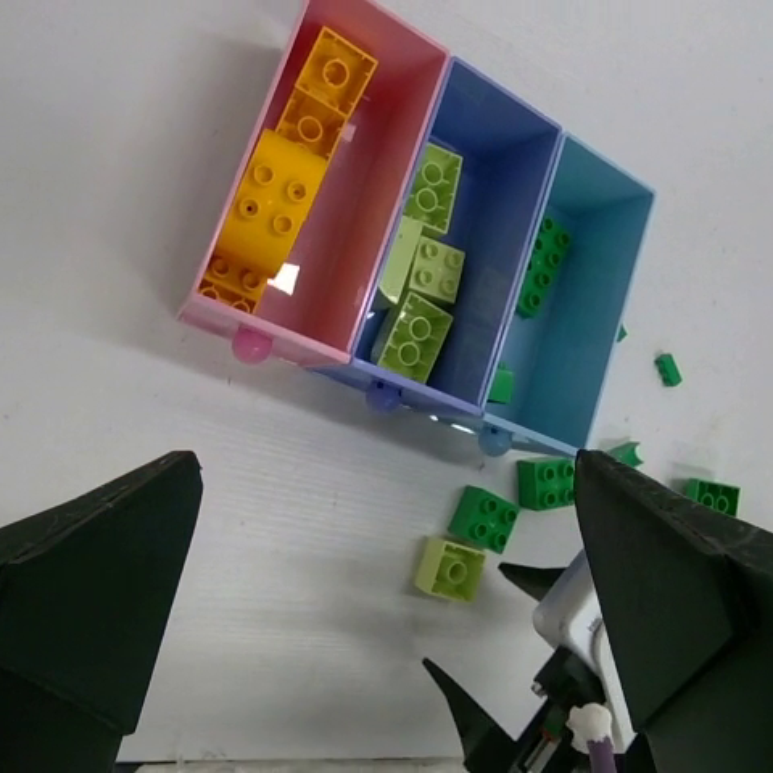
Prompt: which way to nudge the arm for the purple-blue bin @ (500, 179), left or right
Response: right

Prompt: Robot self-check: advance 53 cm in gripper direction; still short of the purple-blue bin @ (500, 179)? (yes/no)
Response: no

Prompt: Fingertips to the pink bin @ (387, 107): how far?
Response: 27.4 cm

